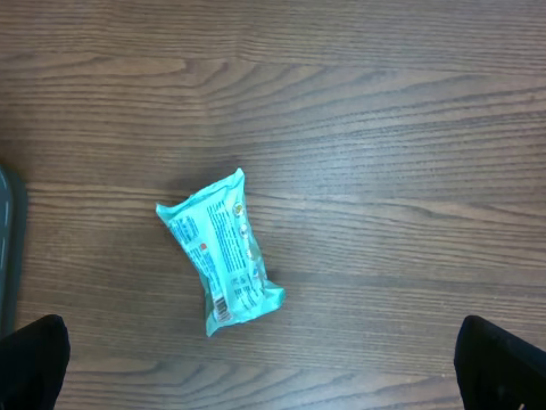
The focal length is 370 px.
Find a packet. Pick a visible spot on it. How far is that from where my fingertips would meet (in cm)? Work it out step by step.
Where the fingertips would meet: at (252, 337), depth ≈ 9.5 cm
Packet: at (206, 222), depth ≈ 31.7 cm
Ahead = object depth − fingertip depth = 31.7 − 9.5 = 22.2 cm
Right of the fingertips ≈ -4.1 cm
Down from the fingertips ≈ -2.0 cm
Straight-line distance = √(ahead² + right² + down²) = √(22.2² + (-4.1)² + (-2.0)²) = 22.7 cm
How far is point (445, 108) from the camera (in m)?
0.342
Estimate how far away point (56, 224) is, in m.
0.347
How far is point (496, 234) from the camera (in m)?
0.341
